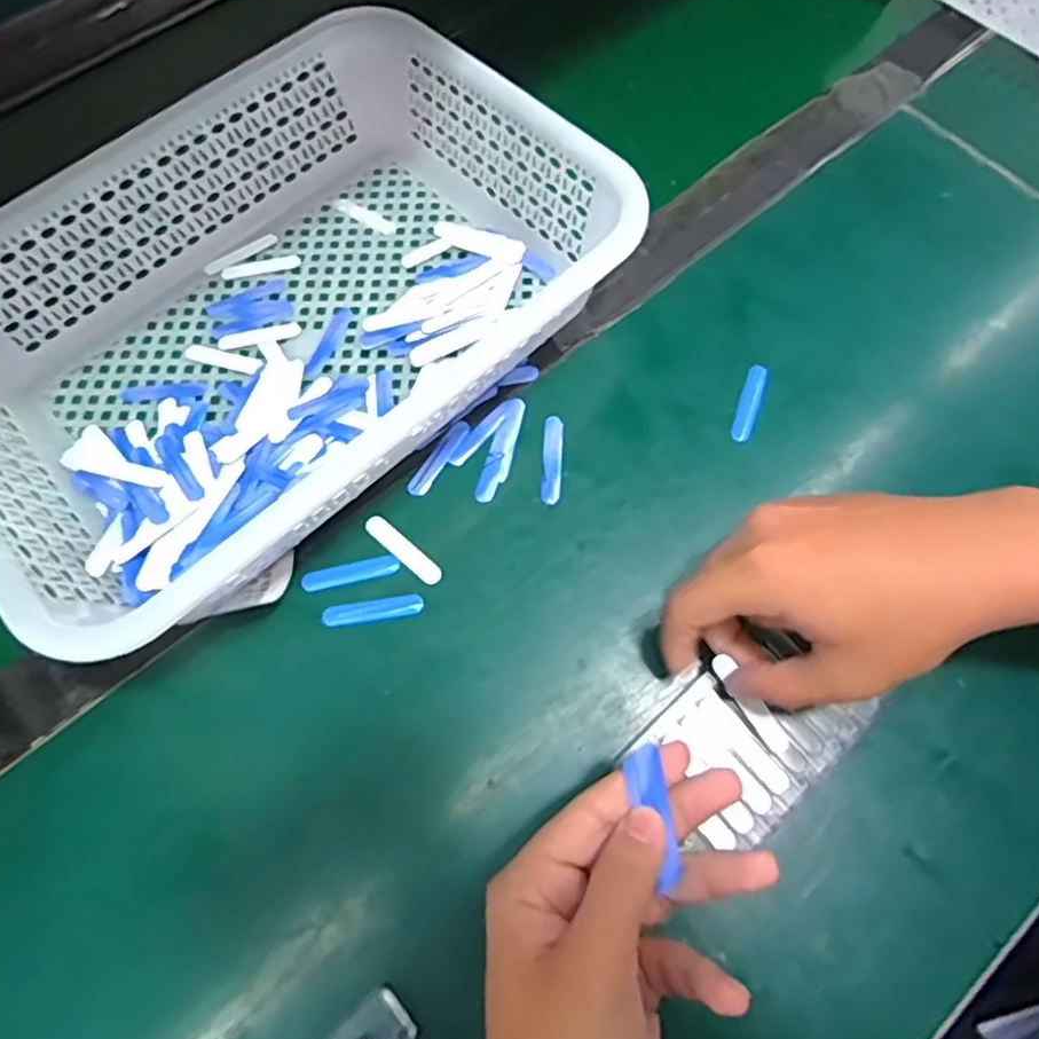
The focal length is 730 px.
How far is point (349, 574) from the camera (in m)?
0.385
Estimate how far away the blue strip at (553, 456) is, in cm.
41.0
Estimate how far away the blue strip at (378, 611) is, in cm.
37.6
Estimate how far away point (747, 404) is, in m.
0.418
